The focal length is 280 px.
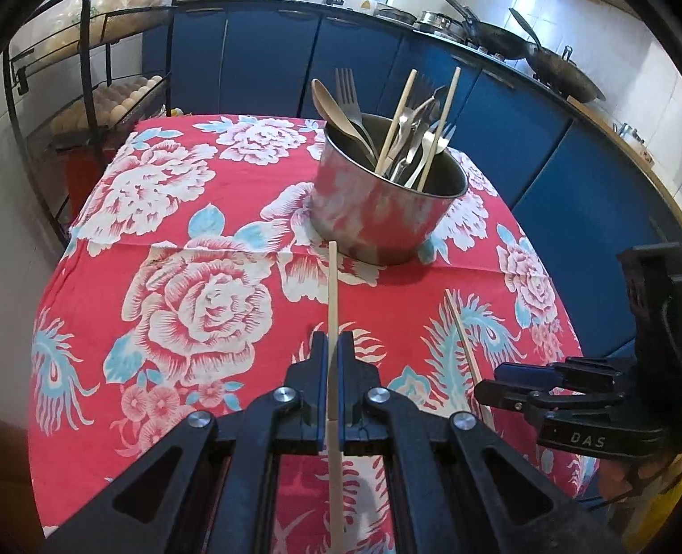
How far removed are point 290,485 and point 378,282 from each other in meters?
0.16

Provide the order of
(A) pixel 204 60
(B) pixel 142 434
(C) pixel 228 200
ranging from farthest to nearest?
(A) pixel 204 60
(C) pixel 228 200
(B) pixel 142 434

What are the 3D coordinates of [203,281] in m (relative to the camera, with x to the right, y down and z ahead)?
(-0.096, 0.003, 0.175)

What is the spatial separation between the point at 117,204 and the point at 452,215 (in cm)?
36.4

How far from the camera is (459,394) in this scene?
6.94 inches

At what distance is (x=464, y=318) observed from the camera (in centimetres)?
22.0

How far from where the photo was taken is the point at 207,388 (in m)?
0.14

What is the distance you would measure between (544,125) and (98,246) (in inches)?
34.01

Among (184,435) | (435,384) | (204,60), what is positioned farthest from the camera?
(204,60)

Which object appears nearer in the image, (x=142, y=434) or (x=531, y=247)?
(x=142, y=434)

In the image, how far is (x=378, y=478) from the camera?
0.429 ft

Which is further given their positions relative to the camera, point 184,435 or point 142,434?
point 142,434

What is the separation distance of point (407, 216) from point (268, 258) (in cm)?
10.5

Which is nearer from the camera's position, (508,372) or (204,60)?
(508,372)

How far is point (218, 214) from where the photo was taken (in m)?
0.21

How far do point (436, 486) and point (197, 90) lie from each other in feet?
4.43

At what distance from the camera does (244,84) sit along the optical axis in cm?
92.1

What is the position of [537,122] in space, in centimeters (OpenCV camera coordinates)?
(51.5, -39.5, 48.9)

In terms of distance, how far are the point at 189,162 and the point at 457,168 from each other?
0.877 ft

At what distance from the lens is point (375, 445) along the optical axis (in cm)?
6.8

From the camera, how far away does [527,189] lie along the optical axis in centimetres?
57.6

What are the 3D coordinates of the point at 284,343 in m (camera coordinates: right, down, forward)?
(-0.036, 0.042, 0.167)

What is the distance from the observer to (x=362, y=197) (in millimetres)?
176
